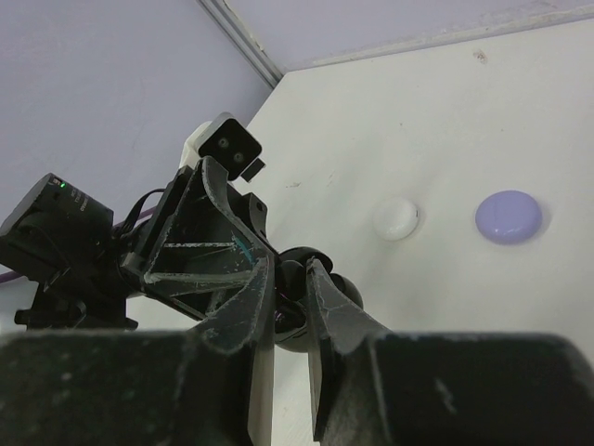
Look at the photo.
With respect to the lilac puck at x=508, y=217, is the white rounded puck at x=396, y=214 on the right or the left as seen in the photo? Answer: left
If the fingers spread to 21 millimetres, is the white rounded puck at x=396, y=214 too wide for them? Answer: Yes.
